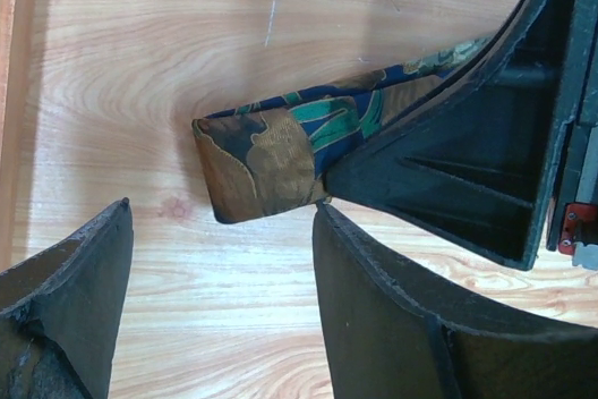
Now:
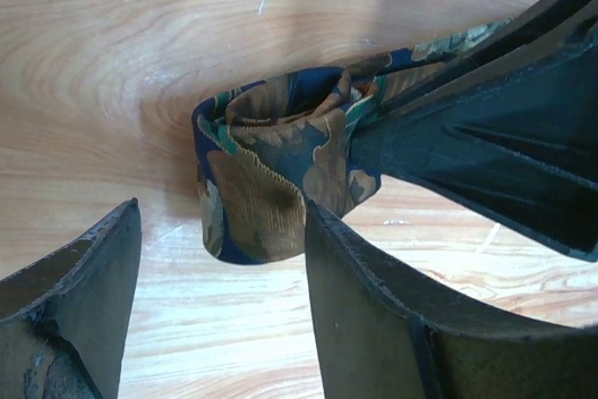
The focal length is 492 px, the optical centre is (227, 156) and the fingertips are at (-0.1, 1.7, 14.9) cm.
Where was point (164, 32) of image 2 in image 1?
[194, 63]
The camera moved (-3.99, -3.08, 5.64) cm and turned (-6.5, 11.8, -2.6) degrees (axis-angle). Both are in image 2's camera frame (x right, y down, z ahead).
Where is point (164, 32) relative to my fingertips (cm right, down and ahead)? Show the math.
Same point in image 1: (194, 63)
Lens distortion: small
Without the rotation = (194, 63) rotated by (6.5, -11.8, 2.6) degrees = (93, -5)
Disparity in x = 93 - 164 = -71 px
Pixels from centre = 93 - 227 = -134 px
Depth = (focal length × move right - pixels from centre × move ahead) / disparity = (492 × (-3.99) - (-134) × 5.64) / (-71) = (-1963.08 - (-755.76)) / (-71) = -1207.32 / (-71) = 17.0 cm
Right of the camera = (x - centre x) × depth / focal length = (164 - 227) × 17.0 / 492 = -2.2 cm
Down from the camera = (y - centre y) × depth / focal length = (32 - 156) × 17.0 / 492 = -4.3 cm
Offset = (right, down, depth) - fingertips = (-2.2, -4.3, 17.0) - (-0.1, 1.7, 14.9) = (-2.1, -6.0, 2.1) cm
Between the fingers? no
